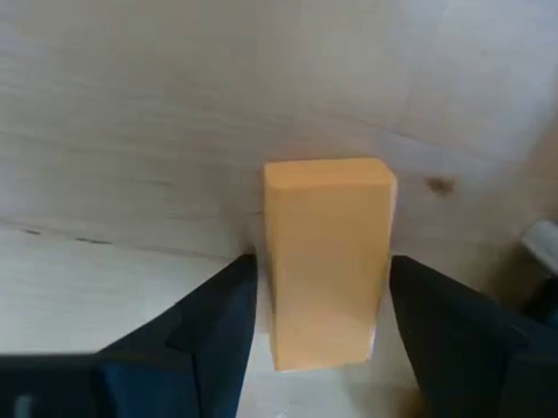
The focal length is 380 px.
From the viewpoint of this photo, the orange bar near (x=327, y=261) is 9.3 centimeters away.
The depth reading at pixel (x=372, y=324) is 10.5 centimeters.
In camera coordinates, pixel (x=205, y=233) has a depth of 10.8 centimeters.
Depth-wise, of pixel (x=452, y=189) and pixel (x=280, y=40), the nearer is pixel (x=280, y=40).
